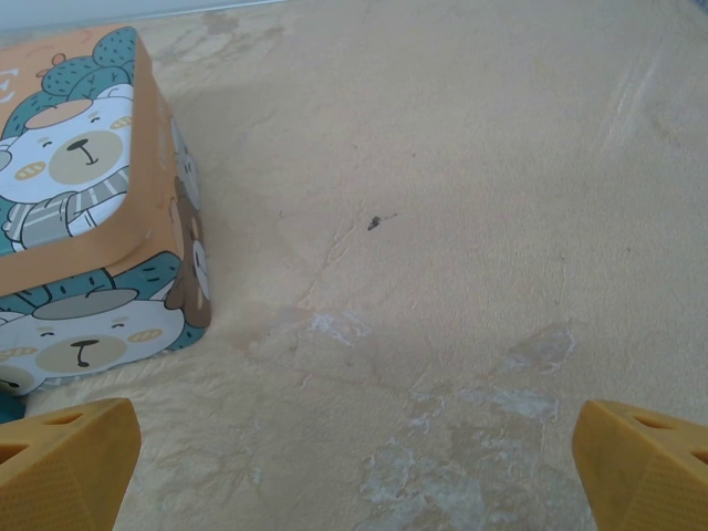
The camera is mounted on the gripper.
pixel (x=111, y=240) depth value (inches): 4.7
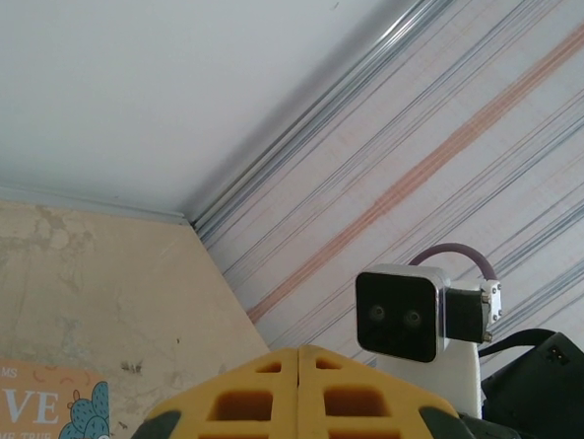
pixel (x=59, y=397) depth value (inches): 12.2
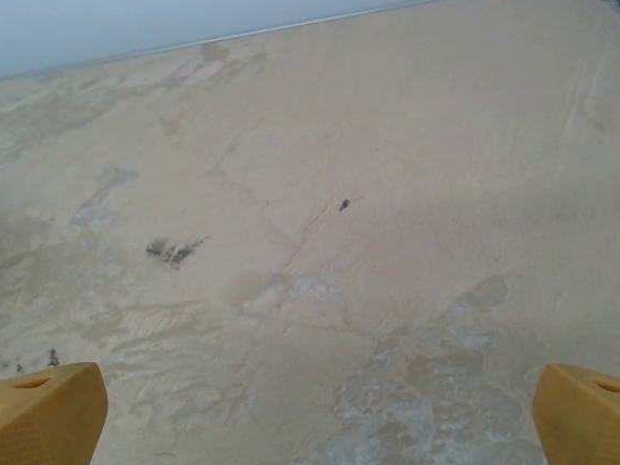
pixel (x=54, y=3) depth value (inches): 19.1
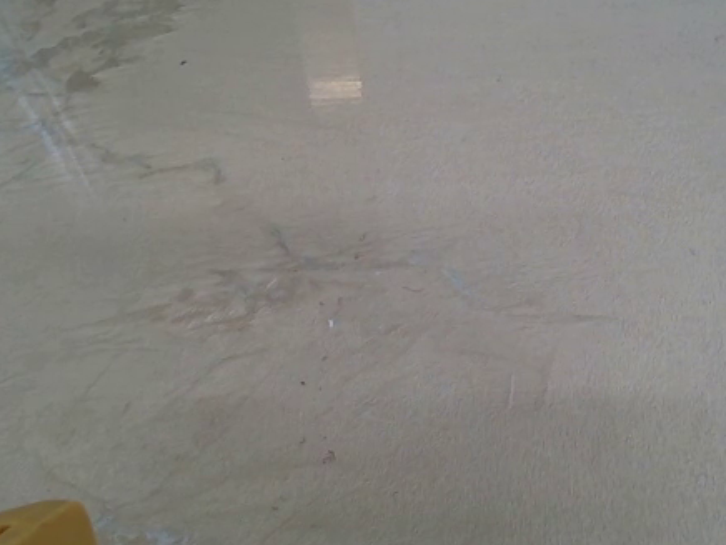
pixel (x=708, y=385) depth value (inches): 6.8
